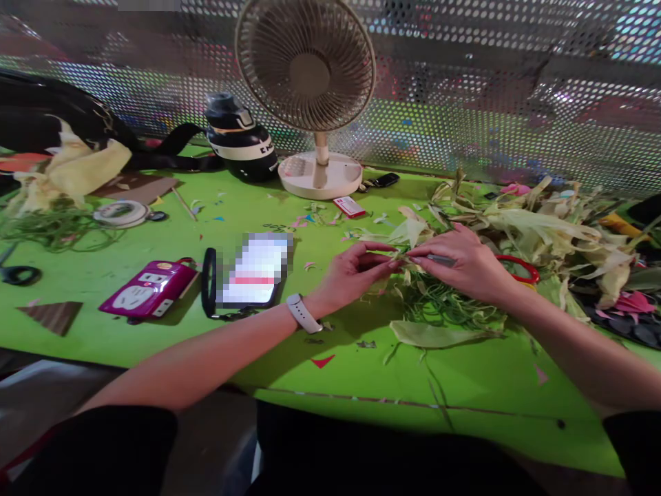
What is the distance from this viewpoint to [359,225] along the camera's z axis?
42.7 centimetres

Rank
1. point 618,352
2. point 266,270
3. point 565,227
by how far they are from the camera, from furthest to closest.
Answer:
point 266,270 → point 565,227 → point 618,352

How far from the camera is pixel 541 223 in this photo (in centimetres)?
29.6

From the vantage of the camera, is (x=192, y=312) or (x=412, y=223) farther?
(x=412, y=223)

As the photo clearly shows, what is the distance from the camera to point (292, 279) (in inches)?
14.24

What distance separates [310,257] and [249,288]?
0.112 m

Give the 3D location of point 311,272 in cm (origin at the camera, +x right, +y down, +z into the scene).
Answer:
(-2.8, 5.4, 36.6)

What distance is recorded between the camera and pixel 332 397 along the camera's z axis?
0.834 feet

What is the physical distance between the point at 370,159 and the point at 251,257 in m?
0.427

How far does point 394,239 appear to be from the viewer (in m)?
0.392

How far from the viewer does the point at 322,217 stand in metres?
0.446

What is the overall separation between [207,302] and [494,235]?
1.685ft

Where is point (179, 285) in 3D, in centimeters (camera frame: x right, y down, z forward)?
(-21.7, 7.4, 35.3)

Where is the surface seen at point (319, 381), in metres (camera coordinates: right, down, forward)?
(-0.012, 0.214, 0.266)

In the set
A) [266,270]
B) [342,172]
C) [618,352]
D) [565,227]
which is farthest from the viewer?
[342,172]

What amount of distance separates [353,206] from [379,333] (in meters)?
0.309

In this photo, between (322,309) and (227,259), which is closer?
(322,309)

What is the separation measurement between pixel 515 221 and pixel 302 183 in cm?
41.2

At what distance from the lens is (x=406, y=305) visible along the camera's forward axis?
1.013 ft

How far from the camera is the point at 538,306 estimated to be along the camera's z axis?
7.35 inches

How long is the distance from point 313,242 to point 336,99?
30.4 centimetres

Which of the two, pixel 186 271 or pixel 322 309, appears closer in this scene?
pixel 322 309

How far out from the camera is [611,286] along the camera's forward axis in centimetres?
28.5
